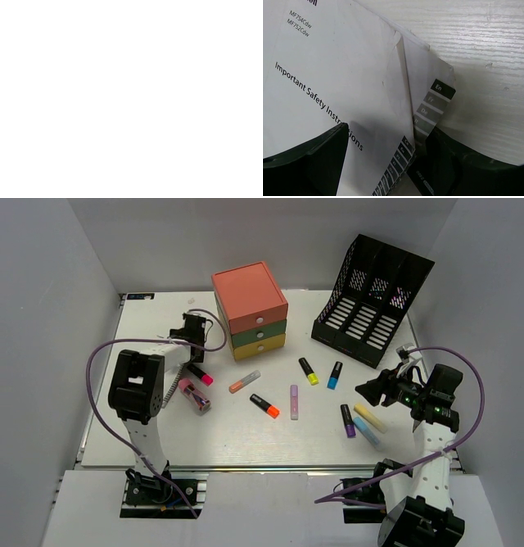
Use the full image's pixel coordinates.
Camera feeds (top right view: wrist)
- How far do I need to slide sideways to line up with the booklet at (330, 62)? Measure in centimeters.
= 5.4 left
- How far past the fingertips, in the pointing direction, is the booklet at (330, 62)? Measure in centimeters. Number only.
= 6.2
